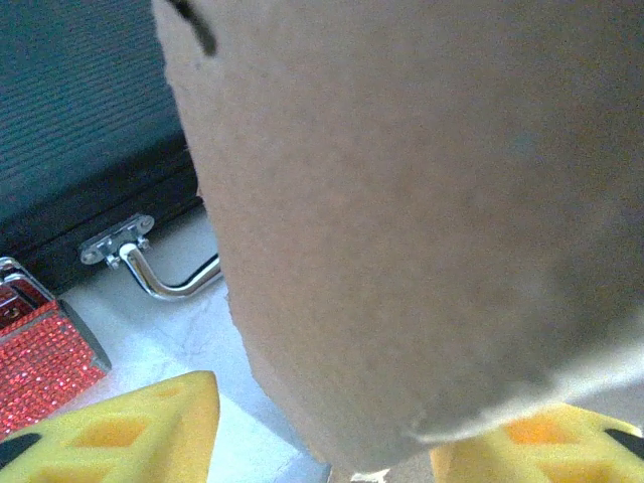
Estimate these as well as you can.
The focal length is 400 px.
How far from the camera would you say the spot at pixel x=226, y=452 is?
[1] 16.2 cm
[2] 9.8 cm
[1]
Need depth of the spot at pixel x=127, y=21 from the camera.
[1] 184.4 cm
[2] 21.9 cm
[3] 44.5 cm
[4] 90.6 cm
[2]
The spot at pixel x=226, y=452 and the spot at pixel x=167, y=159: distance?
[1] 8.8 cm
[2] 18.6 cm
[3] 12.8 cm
[3]
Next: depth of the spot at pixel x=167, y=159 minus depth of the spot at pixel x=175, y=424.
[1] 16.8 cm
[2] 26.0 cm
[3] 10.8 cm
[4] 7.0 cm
[3]
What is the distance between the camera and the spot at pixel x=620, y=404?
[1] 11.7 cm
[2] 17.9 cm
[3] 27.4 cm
[2]
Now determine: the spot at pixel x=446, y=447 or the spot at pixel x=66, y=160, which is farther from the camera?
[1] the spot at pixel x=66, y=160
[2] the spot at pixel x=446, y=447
[1]
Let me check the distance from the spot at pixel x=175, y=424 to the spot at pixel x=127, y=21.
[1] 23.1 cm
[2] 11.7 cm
[1]
